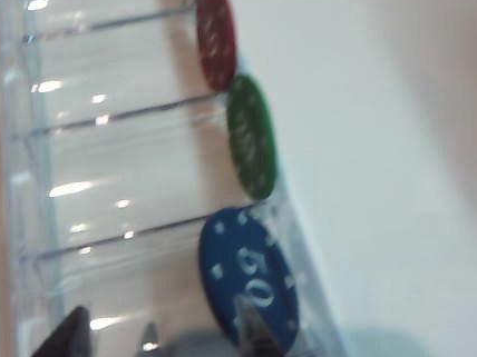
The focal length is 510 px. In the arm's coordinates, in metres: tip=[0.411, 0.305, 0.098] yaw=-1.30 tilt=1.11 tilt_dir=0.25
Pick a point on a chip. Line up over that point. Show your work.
Chip: at (247, 278)
Going straight down, the gripper lands at: (172, 344)
Offset right in the image ≈ 0.019 m
Offset up in the image ≈ 0.011 m
Image right, in the arm's axes = (cos(yaw), sin(yaw)) = (cos(-1.30), sin(-1.30)) = (0.267, -0.964)
Image up, in the arm's axes = (-sin(yaw), cos(yaw)) = (0.964, 0.267)
Move = offset right · image right + offset up · image up = 0.019 · (0.267, -0.964) + 0.011 · (0.964, 0.267) = (0.016, -0.015) m
Goal = tip + move = (0.411, 0.305) + (0.016, -0.015) = (0.427, 0.290) m
Length of the move = √(0.016² + (-0.015)²) = 0.022 m
Already lined up (within 0.02 m)? 0.022 ≥ 0.02, so no
